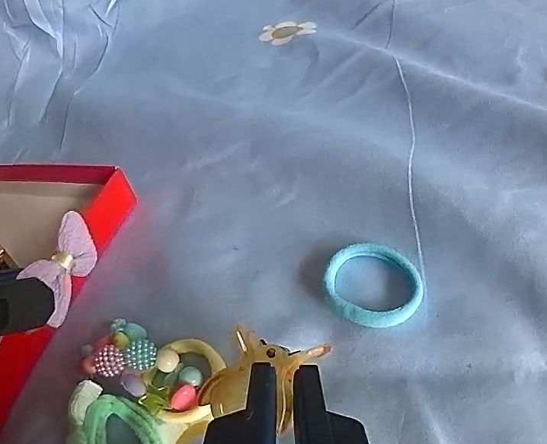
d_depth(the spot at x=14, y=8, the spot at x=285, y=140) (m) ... 0.207
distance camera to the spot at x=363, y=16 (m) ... 0.331
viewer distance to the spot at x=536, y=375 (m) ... 0.135
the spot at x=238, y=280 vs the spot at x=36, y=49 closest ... spot at x=238, y=280
